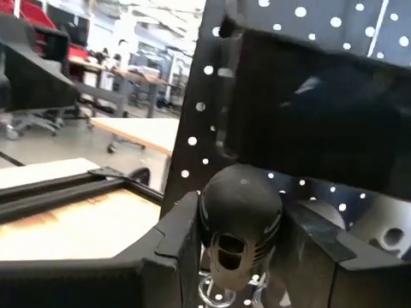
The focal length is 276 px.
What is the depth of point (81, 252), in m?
0.36
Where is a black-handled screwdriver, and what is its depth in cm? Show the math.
Pixel: (239, 224)
Edges: (202, 233), (281, 222)
Size in the image = √((281 - 202)² + (233 - 222)²) = 80 px
Actual size ≈ 2.4 cm
Depth = focal length · actual size / size in the image = 276 · 2.4 / 80 = 8.3 cm
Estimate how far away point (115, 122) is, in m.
1.36
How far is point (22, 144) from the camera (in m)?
2.79
